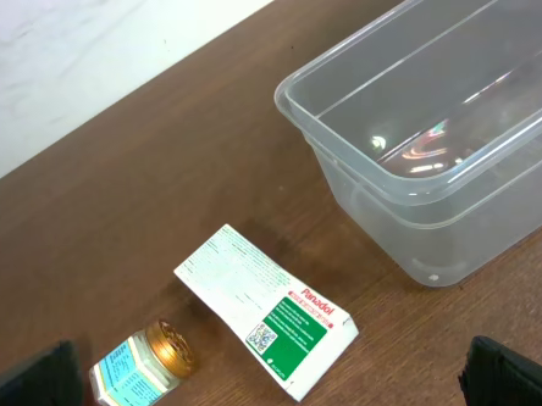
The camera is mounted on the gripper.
<question>how far apart the small gold-capped jar at (138, 363) and the white-and-green carton at (267, 309)
In m, please. Return JSON.</question>
<answer>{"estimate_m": 0.079}</answer>
<question>Is the white-and-green carton's width bigger than 0.08 m? Return JSON.</question>
<answer>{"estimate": false}</answer>
